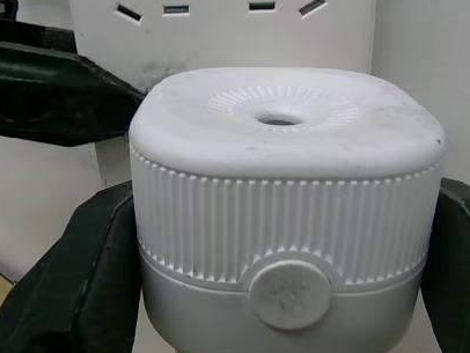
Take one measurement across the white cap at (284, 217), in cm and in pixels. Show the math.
Actual size ≈ 5.0 cm
Endpoints: (137, 217), (432, 217)
Apparent size = 432 - 137 = 295 px
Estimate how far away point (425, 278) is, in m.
0.09
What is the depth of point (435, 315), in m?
0.08
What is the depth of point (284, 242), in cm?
6.9
